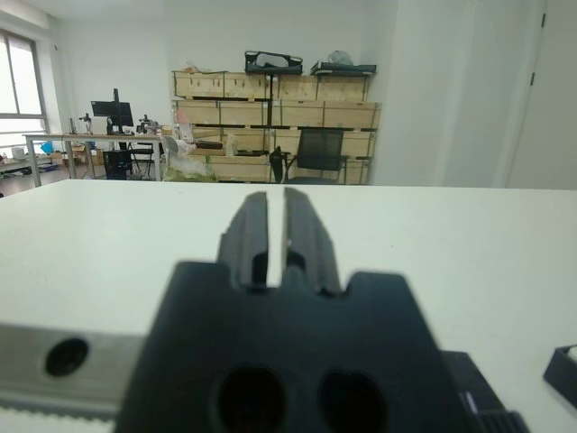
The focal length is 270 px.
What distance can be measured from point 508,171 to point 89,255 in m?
3.155

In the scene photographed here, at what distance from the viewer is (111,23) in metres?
3.425

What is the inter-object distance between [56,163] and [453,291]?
4937 mm

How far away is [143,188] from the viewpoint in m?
0.565

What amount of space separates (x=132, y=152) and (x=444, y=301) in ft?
13.891

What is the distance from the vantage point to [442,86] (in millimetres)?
2291

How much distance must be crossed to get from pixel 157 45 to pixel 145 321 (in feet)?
13.924

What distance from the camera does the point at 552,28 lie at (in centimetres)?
189.7

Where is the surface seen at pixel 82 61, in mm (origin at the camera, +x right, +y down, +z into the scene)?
(-2598, -2132, 3584)

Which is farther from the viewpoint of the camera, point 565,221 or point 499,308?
point 565,221

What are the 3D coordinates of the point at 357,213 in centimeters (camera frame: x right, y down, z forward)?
(14.0, -0.7, 44.1)

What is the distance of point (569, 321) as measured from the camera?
7.45 inches

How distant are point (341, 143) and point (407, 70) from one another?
0.819m

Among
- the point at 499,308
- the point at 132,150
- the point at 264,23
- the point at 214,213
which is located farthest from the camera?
the point at 132,150

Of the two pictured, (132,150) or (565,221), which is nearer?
(565,221)

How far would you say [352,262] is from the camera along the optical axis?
272mm

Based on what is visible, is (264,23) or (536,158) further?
(264,23)

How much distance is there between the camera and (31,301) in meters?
0.198

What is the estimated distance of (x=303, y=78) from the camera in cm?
253.2

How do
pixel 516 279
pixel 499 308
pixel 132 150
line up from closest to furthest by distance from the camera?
1. pixel 499 308
2. pixel 516 279
3. pixel 132 150

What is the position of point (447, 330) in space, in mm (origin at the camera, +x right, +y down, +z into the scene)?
(119, 77, 180)

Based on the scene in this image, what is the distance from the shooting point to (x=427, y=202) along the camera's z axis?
0.537 m

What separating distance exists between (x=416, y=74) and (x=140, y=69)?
333.7 centimetres
